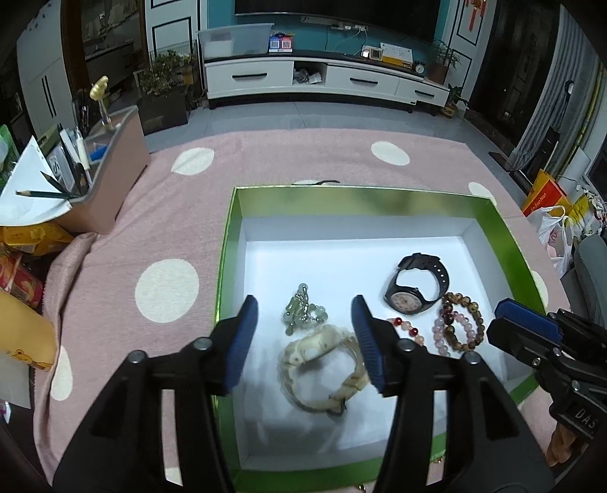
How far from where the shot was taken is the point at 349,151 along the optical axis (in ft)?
1.148

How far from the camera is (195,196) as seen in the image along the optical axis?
0.872ft

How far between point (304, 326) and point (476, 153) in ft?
6.748

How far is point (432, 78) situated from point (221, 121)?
1891 millimetres

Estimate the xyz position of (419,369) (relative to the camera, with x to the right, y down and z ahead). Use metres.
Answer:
(0.038, 0.042, 0.061)

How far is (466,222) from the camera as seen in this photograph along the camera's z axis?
23.3 centimetres

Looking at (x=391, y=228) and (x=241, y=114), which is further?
(x=241, y=114)

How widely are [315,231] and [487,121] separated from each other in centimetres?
284.3

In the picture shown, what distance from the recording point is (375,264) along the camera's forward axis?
225mm

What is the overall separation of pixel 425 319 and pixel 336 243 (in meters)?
0.119

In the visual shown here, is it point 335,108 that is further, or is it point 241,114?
point 335,108

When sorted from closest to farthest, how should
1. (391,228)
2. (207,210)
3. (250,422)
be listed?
1. (250,422)
2. (391,228)
3. (207,210)

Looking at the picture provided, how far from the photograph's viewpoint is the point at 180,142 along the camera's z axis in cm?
112.7

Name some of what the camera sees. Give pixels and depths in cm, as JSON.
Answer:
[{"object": "cream watch", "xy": [323, 364], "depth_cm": 16.6}]

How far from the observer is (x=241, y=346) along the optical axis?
8.5 centimetres

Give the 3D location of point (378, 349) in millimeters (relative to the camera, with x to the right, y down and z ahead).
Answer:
(27, 40, 76)

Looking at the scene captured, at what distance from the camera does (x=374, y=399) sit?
0.148m

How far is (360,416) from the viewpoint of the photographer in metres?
0.139
